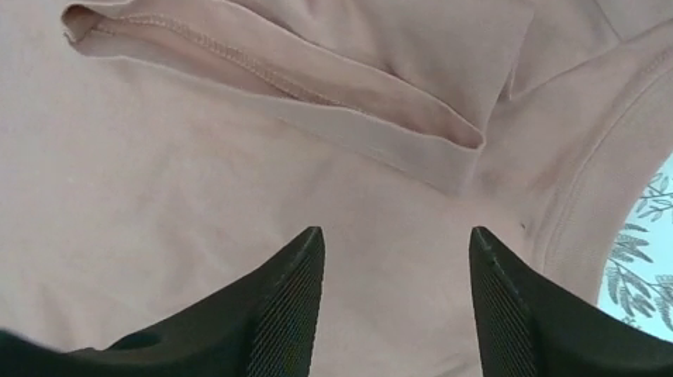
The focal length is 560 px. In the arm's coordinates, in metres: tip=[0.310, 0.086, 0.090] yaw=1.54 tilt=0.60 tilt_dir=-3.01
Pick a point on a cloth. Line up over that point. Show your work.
Cloth: at (445, 28)
Spot straight below the gripper: (419, 162)
Offset right in the image: about 0.009 m
Offset up in the image: about 0.052 m
Image right, in the arm's axes = (cos(yaw), sin(yaw)) = (cos(1.54), sin(1.54)) = (0.031, 1.000)
Image up, in the arm's axes = (-sin(yaw), cos(yaw)) = (-1.000, 0.031)
Move = offset right * image right + offset up * image up = 0.009 * (0.031, 1.000) + 0.052 * (-1.000, 0.031) = (-0.052, 0.011) m
Target = tip + move = (0.310, 0.086) + (-0.052, 0.011) = (0.258, 0.097) m
Length of the move = sqrt((-0.052)^2 + 0.011^2) = 0.053 m
Lined up already (within 0.02 m)? 0.053 >= 0.02, so no
